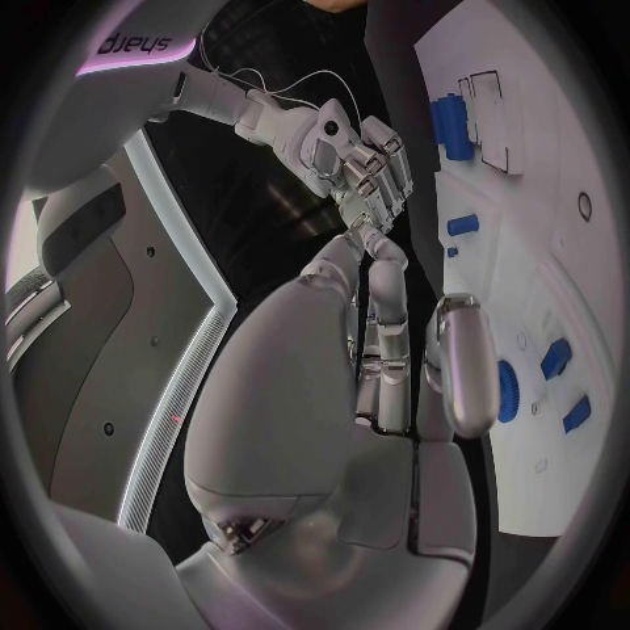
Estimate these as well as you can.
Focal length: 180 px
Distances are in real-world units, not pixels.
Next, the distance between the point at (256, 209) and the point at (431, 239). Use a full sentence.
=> The point at (431, 239) lies at a distance from the point at (256, 209) of about 1190 mm.
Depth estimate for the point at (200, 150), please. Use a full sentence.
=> The photo places the point at (200, 150) at a depth of 913 mm.
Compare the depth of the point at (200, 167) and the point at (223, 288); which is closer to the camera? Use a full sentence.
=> Checking the point at (200, 167) against the point at (223, 288), the one with less depth is the point at (200, 167).
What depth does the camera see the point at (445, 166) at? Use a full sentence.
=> From the look of it, the point at (445, 166) is 195 mm from the camera.
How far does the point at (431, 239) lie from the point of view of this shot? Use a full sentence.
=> The z-distance from the camera to the point at (431, 239) is 401 mm.
